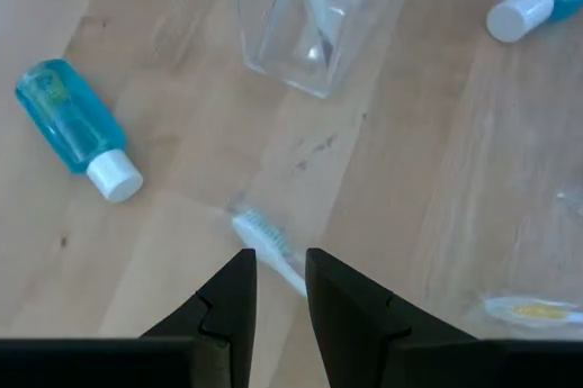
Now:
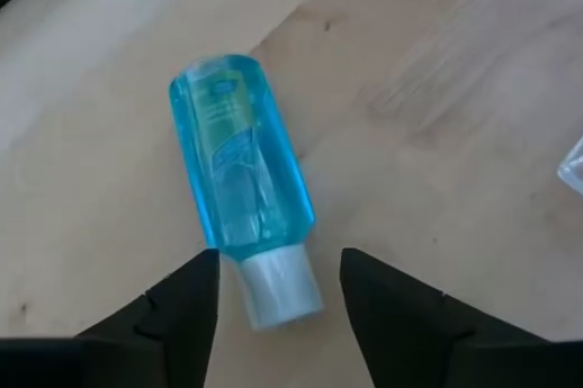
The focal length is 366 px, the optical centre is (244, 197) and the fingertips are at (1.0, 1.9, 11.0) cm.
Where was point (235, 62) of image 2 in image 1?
[49, 65]
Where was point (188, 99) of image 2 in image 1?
[28, 94]
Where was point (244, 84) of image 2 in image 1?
[57, 76]
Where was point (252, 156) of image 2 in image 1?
[74, 114]
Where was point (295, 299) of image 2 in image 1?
[118, 174]
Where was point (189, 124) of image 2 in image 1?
[34, 108]
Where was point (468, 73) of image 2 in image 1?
[191, 25]
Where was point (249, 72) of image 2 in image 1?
[58, 69]
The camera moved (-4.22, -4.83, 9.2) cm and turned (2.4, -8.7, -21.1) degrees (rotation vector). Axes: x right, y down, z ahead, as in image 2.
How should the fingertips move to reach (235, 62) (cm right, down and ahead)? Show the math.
In image 1: (49, 65)
Lens distortion: small
Corrected for the turn = (49, 65) rotated by (-2.4, 8.7, 21.1) degrees = (169, 41)
Parallax in x = 169 - 235 = -66 px
Pixels from centre = 169 - 244 = -75 px
Depth = (focal length · move right - pixels from centre · move ahead) / parallax = (366 · (-4.22) - (-75) · 9.2) / (-66) = (-1544.52 - (-690)) / (-66) = -854.52 / (-66) = 12.9 cm
Right of the camera = (x - centre x) · depth / focal length = (235 - 244) · 12.9 / 366 = -0.3 cm
Down from the camera = (y - centre y) · depth / focal length = (62 - 197) · 12.9 / 366 = -4.8 cm
Offset = (right, down, depth) - fingertips = (-0.3, -4.8, 12.9) - (1.0, 1.9, 11.0) = (-1.3, -6.7, 1.9) cm
Is that point where the fingertips would close? no
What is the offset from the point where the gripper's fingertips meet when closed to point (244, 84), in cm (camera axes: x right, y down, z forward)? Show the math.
In image 1: (57, 76)
Lens distortion: small
Corrected for the turn = (57, 76) rotated by (-2.4, 8.7, 21.1) degrees = (172, 53)
Parallax in x = 172 - 244 = -72 px
Pixels from centre = 172 - 244 = -72 px
Depth = (focal length · move right - pixels from centre · move ahead) / parallax = (366 · (-4.22) - (-72) · 9.2) / (-72) = (-1544.52 - (-662.4)) / (-72) = -882.12 / (-72) = 12.3 cm
Right of the camera = (x - centre x) · depth / focal length = (244 - 244) · 12.3 / 366 = 0.0 cm
Down from the camera = (y - centre y) · depth / focal length = (84 - 197) · 12.3 / 366 = -3.8 cm
Offset = (right, down, depth) - fingertips = (0.0, -3.8, 12.3) - (1.0, 1.9, 11.0) = (-1.0, -5.7, 1.3) cm
Is that point where the fingertips would close? no
